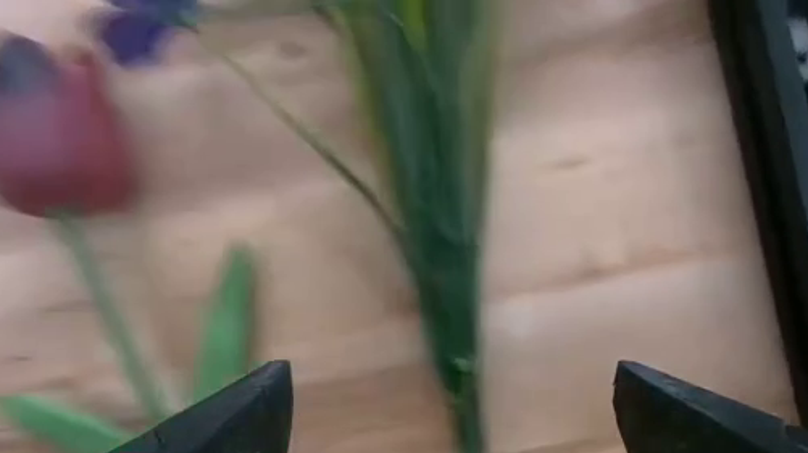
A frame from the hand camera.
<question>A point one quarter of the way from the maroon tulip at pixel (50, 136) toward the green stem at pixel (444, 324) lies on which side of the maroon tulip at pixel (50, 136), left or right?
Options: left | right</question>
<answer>right</answer>
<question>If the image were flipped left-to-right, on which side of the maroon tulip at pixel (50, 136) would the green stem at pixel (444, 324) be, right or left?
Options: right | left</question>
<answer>left</answer>
